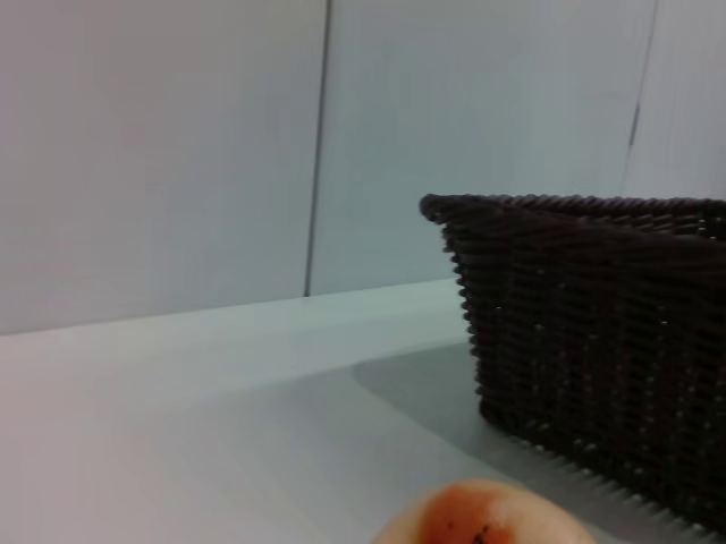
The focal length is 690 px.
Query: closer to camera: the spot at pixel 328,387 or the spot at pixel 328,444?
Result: spot at pixel 328,444
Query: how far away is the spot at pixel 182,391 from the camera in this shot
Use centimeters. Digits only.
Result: 42.0
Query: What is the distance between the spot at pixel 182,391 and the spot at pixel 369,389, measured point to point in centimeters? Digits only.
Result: 11.8
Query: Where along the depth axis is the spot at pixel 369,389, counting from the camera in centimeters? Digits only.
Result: 45.2
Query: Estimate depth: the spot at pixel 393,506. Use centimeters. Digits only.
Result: 33.6
